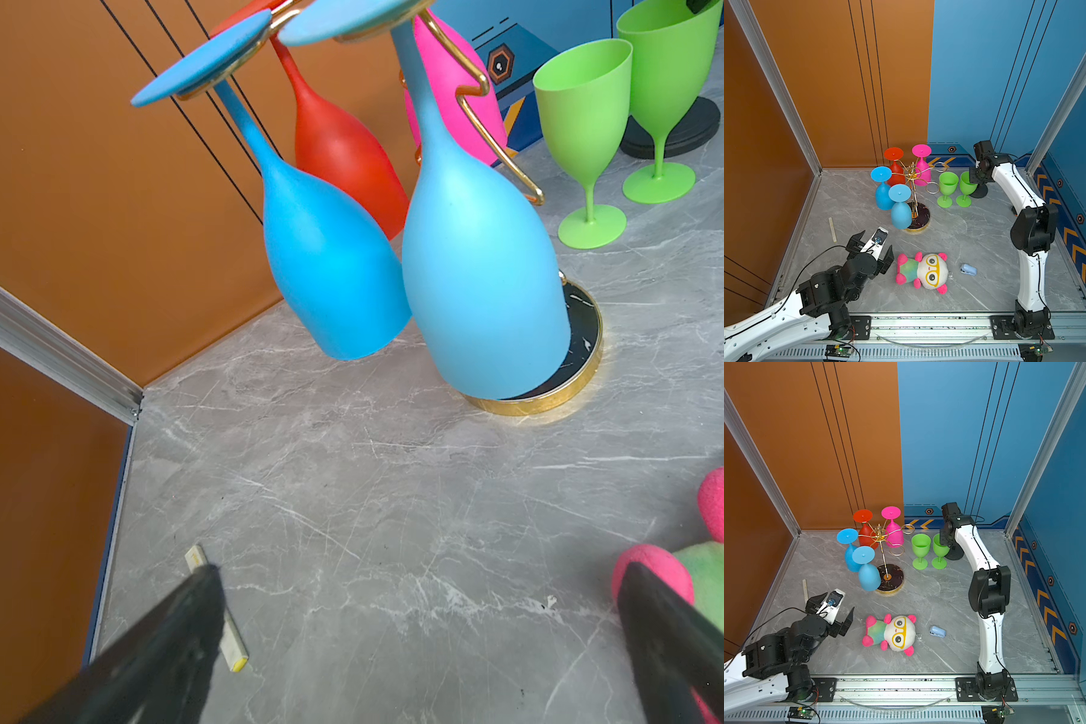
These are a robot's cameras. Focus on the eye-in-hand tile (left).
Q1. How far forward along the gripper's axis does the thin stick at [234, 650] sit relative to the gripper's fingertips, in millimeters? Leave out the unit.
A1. 137

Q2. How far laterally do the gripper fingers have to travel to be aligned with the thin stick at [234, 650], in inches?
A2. 6.0 to the left

